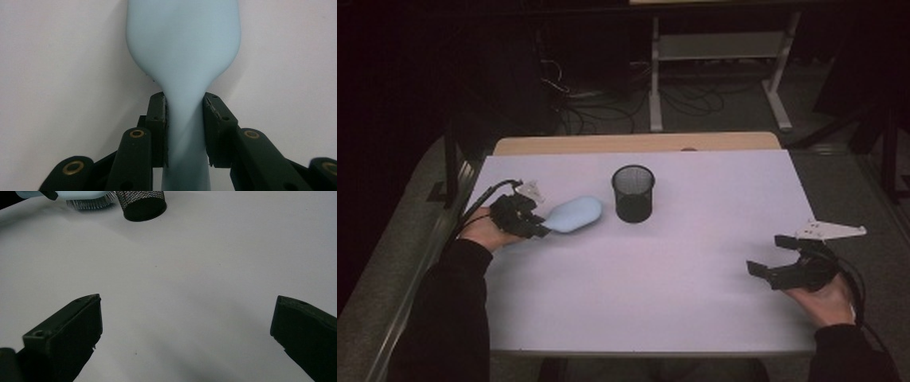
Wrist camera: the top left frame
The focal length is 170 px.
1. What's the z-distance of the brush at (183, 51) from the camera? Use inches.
3.5in
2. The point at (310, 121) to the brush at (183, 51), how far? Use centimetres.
12.3cm
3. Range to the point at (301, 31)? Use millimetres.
148mm
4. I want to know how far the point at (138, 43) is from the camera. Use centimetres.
8.9cm
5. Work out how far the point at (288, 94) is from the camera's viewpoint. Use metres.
0.140m
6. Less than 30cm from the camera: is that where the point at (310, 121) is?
yes
